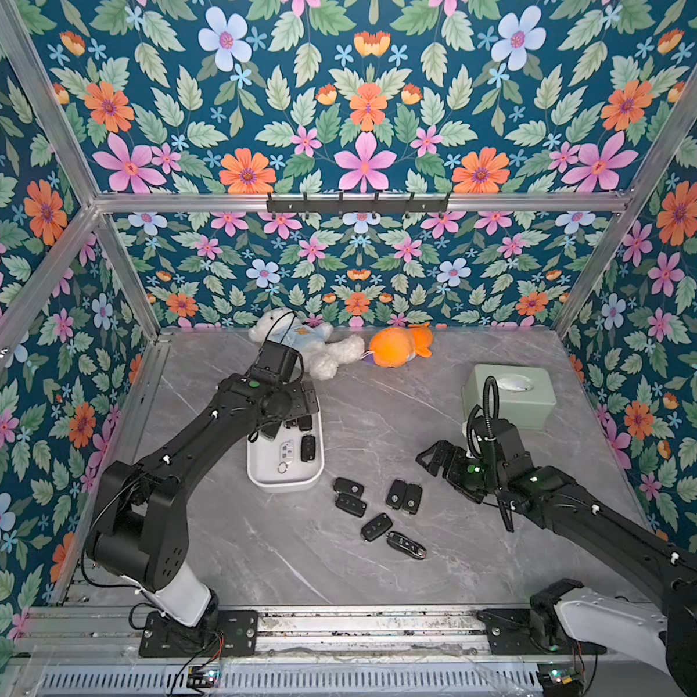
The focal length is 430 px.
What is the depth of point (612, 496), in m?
0.921
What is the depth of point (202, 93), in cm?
78.9
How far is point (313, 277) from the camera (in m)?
1.134
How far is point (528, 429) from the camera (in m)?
1.016
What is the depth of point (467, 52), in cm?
73.6
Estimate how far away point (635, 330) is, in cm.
96.4
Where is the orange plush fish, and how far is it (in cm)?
(388, 346), 108.7 cm
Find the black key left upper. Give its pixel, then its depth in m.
(340, 484), 0.921 m
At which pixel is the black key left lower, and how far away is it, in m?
(352, 505), 0.887 m
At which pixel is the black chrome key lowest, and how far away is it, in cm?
(406, 546), 83.2 cm
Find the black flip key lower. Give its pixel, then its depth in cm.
(380, 525), 86.0 cm
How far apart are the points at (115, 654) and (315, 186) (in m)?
0.976
